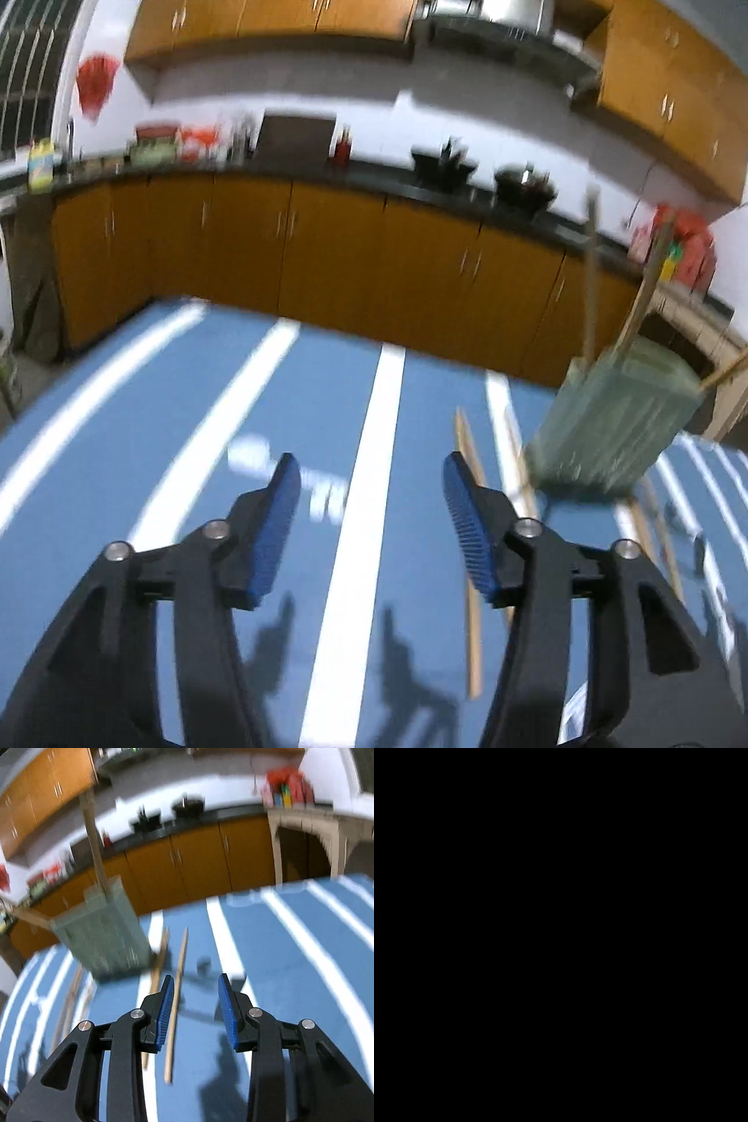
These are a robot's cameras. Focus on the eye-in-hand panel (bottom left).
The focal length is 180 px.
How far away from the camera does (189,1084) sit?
0.454 ft

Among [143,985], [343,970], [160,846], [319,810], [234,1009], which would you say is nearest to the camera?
[234,1009]

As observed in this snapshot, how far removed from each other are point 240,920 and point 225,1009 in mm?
258

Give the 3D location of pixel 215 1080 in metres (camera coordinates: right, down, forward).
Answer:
(0.027, 0.150, 0.137)

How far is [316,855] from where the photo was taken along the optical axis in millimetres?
1197

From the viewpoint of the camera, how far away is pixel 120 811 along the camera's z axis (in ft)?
4.709

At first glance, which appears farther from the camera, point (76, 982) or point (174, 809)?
point (174, 809)

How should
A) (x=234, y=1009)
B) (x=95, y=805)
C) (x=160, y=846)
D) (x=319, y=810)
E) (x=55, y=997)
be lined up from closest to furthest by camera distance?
(x=234, y=1009), (x=55, y=997), (x=319, y=810), (x=160, y=846), (x=95, y=805)

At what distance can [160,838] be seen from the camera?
1.181 meters

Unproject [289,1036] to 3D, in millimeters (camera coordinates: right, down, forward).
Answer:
(46, 46, 61)

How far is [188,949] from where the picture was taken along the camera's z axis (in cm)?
30.5

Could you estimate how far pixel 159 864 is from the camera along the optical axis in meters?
1.310

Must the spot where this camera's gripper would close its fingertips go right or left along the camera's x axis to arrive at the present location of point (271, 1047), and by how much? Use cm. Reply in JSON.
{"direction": "right", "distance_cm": 2.3}

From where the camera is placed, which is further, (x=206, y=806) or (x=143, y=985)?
(x=206, y=806)

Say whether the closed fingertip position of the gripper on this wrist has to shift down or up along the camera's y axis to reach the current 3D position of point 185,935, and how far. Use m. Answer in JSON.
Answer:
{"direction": "up", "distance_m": 0.035}

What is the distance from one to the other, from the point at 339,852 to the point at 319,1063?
2.753 ft

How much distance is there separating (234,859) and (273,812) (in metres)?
0.508

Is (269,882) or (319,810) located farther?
(269,882)

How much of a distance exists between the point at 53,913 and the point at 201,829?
165.8cm

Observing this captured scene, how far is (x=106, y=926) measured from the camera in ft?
0.724

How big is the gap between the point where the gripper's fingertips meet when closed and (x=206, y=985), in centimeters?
11.5

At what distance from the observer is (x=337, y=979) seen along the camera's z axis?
0.555ft

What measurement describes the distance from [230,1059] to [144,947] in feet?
0.654

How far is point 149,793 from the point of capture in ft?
4.406

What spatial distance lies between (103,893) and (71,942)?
0.106m

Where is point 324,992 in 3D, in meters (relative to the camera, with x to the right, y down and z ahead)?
(0.172, 0.073, 0.166)

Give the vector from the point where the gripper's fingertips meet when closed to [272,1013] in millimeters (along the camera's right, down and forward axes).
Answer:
(90, 56, 47)
